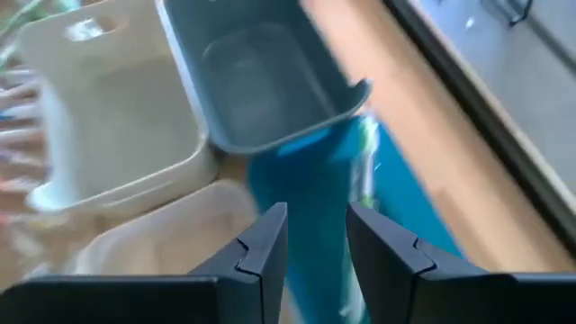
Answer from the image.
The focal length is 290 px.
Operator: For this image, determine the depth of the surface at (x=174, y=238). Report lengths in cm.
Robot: Roughly 27.6 centimetres
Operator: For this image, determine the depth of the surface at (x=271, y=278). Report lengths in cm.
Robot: Roughly 6.9 centimetres
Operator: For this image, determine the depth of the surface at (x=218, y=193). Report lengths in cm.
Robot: Roughly 23.2 centimetres
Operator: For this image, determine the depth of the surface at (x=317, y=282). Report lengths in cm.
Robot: Roughly 25.8 centimetres
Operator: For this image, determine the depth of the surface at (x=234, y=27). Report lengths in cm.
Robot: Roughly 34.8 centimetres
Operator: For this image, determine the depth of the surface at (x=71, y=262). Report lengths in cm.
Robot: Roughly 26.2 centimetres
